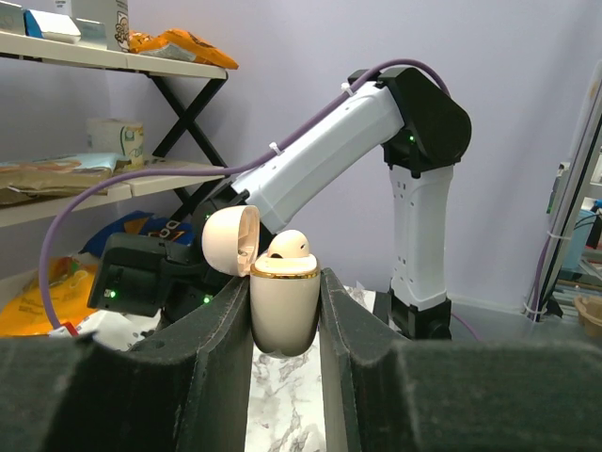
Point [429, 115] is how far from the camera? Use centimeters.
About 37.0 centimeters.
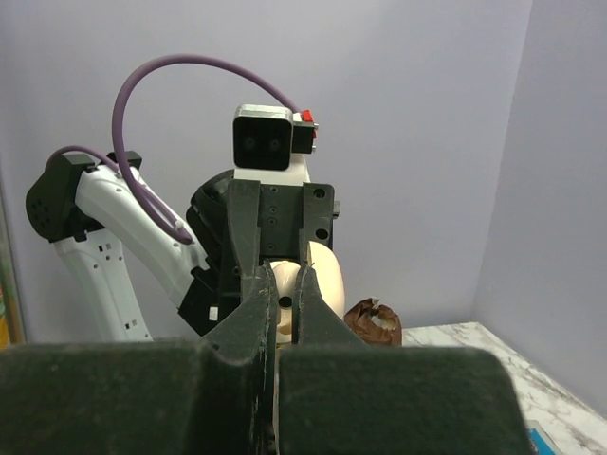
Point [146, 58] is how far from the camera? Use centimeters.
About 64.9 centimeters.
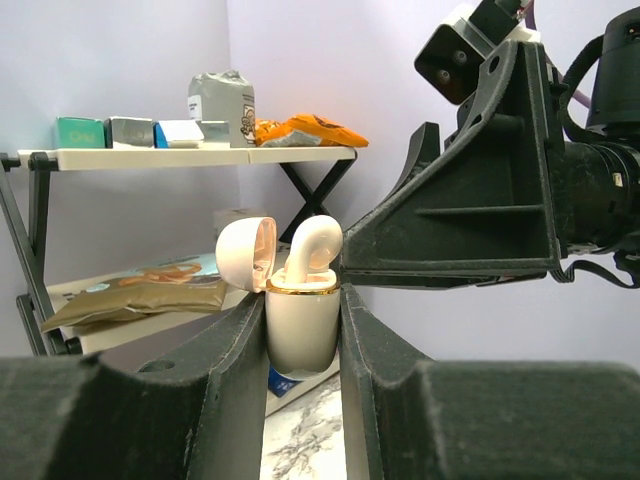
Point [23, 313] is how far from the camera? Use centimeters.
About 54.2 centimeters.
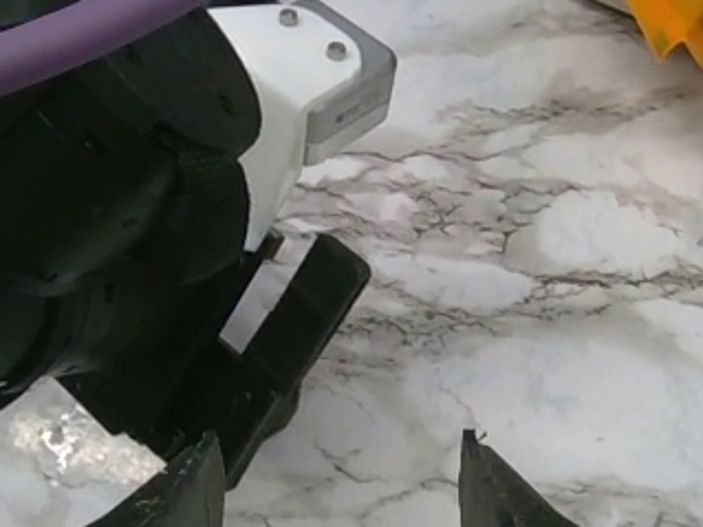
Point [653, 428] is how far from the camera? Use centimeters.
About 36.2 centimeters.
